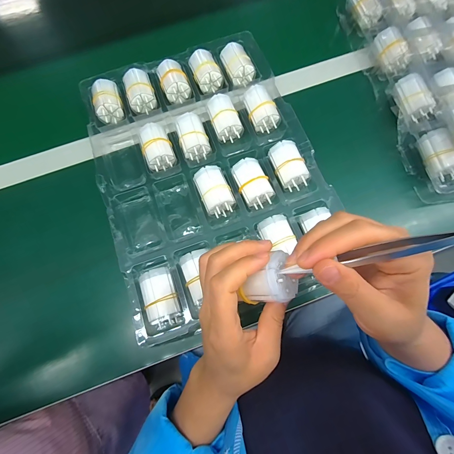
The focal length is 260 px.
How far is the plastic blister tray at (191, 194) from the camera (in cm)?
35.4
